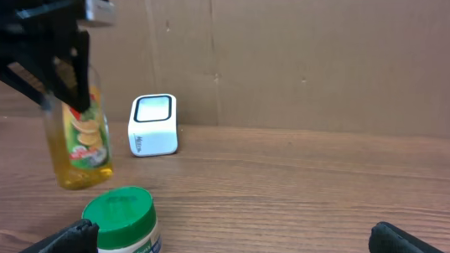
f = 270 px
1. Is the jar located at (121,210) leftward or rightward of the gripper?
left
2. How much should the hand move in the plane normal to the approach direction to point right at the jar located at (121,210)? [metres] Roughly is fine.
0.12 left, then 0.10 down
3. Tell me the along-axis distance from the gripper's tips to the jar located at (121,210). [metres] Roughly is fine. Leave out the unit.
0.14
